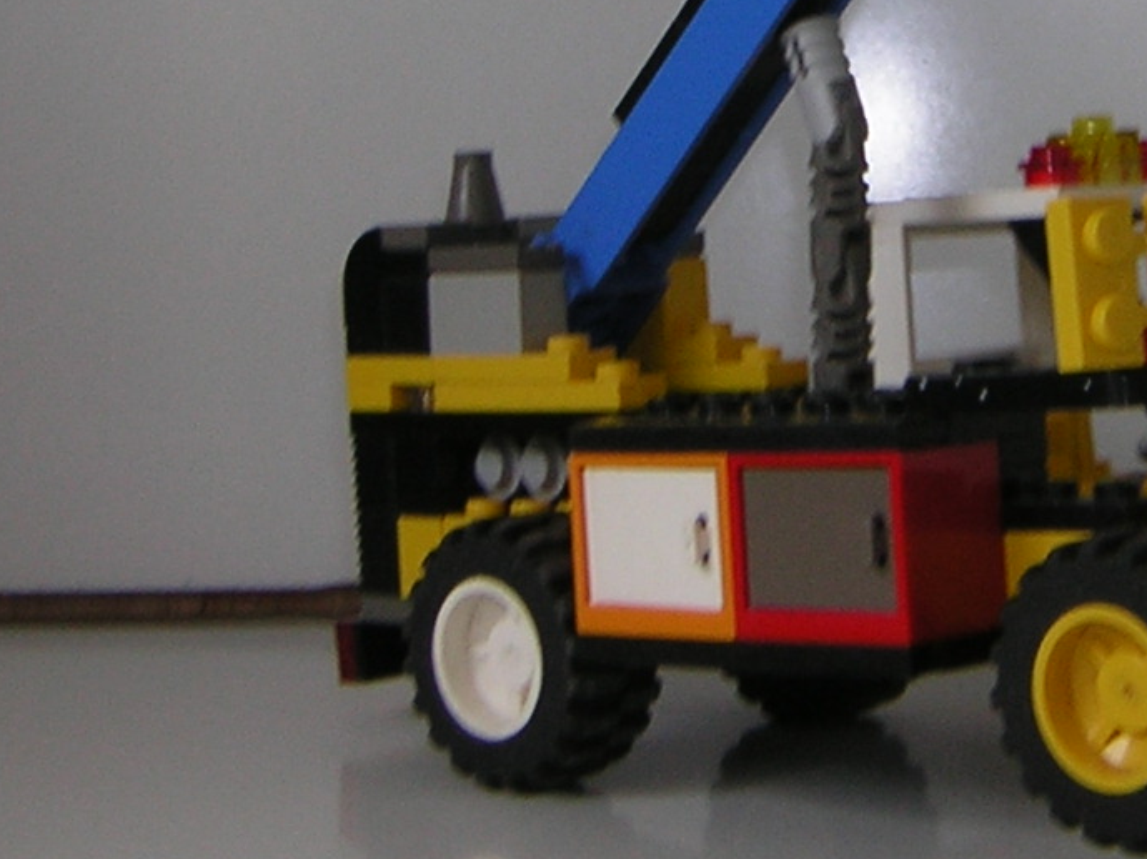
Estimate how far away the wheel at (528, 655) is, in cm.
37.9
